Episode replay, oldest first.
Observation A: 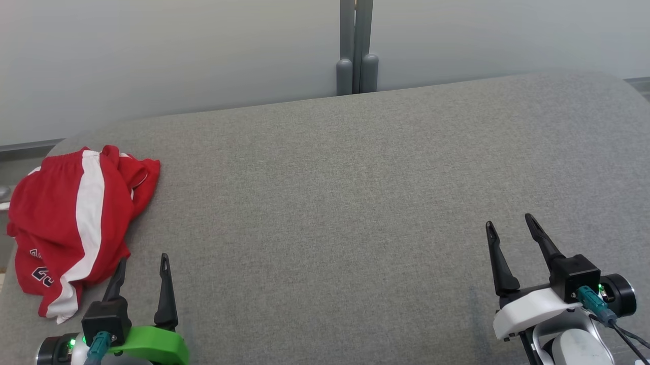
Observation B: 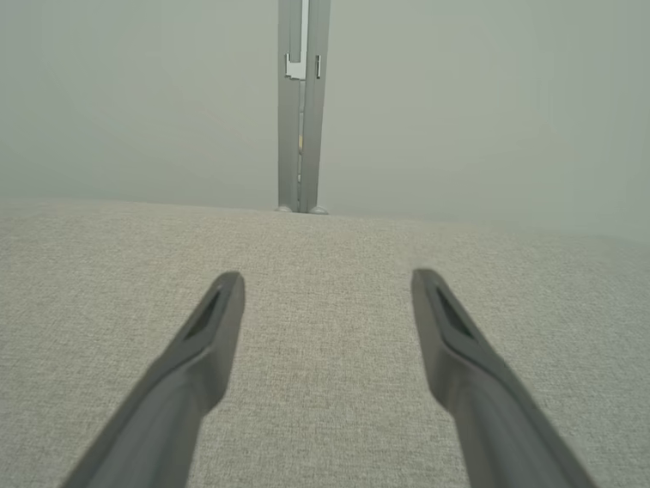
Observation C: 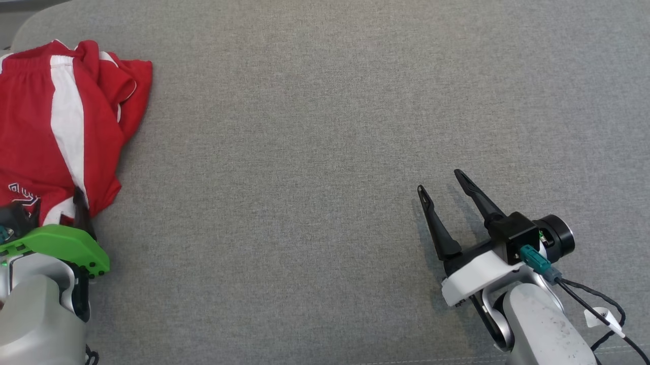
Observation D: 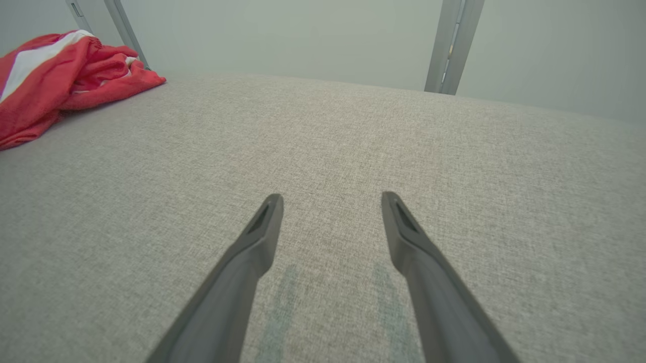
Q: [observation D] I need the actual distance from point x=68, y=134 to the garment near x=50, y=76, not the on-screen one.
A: About 2.9 in
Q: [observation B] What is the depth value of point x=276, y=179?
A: About 30.8 in
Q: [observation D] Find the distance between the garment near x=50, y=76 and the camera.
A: About 10.5 in
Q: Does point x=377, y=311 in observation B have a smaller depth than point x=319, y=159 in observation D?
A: No
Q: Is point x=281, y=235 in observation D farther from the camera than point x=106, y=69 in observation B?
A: No
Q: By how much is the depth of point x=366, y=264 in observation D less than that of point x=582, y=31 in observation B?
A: 20.6 in
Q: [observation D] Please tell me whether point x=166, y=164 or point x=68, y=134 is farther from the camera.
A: Point x=68, y=134
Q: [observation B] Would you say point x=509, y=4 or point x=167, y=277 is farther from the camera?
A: Point x=509, y=4
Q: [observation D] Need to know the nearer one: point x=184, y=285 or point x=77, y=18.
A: Point x=184, y=285
